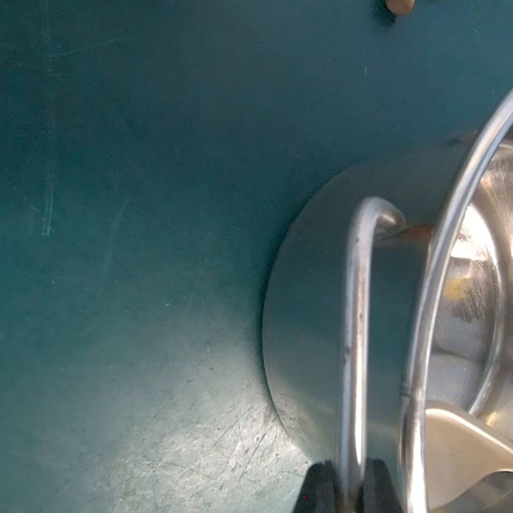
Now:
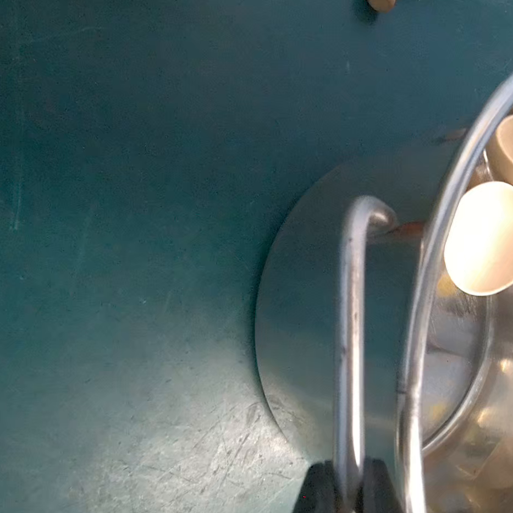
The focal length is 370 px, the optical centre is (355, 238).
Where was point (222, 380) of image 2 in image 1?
[241, 380]
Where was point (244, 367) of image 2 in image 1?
[257, 371]
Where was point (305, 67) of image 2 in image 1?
[323, 73]
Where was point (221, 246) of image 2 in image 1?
[241, 250]
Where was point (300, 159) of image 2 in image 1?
[317, 164]
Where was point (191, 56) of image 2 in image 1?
[212, 64]
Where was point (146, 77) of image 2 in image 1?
[169, 86]
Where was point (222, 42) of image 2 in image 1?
[242, 50]
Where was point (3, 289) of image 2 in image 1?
[36, 292]
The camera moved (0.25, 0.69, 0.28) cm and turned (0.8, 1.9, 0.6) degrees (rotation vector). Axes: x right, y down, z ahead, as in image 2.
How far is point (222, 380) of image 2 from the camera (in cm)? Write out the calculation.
In image 1: (241, 380)
Lens distortion: small, but non-square pixels can throw off triangulation
Estimated depth ≈ 23.8 cm
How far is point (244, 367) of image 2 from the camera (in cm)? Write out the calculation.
In image 1: (257, 371)
Lens distortion: small, but non-square pixels can throw off triangulation
Estimated depth ≈ 24.5 cm
